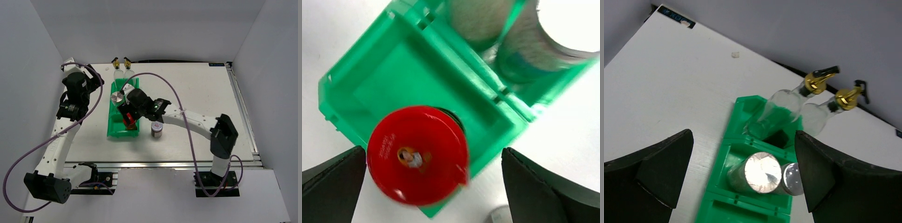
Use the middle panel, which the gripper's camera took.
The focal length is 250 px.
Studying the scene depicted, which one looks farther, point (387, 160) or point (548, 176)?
point (387, 160)

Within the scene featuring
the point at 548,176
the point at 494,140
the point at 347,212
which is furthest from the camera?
the point at 494,140

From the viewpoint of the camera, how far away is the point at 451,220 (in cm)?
29.4

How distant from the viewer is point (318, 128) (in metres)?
0.297

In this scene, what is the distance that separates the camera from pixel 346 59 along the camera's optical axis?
0.837 ft

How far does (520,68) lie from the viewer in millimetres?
226

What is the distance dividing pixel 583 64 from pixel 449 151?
0.139 meters

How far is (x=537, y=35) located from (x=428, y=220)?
23.8 centimetres

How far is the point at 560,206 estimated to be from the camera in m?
0.075

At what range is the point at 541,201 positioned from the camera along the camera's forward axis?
9.0 cm

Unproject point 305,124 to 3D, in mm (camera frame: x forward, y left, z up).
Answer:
(298, 176, -15)

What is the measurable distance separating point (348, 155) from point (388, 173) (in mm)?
41

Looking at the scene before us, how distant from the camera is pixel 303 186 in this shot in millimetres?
84

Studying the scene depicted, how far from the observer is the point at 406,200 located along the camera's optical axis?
0.159 meters

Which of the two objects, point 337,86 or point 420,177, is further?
point 337,86

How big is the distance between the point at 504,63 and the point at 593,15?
119 mm

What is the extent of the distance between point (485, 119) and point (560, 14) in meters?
0.160

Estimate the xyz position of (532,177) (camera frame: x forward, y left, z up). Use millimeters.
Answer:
(99, -32, -26)

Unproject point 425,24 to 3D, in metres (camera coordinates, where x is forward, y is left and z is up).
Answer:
(0.216, 0.022, 0.073)

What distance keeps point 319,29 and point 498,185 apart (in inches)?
11.01

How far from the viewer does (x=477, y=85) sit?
215 millimetres

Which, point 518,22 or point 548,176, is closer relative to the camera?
point 548,176

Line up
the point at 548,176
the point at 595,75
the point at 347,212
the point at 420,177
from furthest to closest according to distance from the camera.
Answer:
the point at 595,75 > the point at 420,177 > the point at 347,212 > the point at 548,176
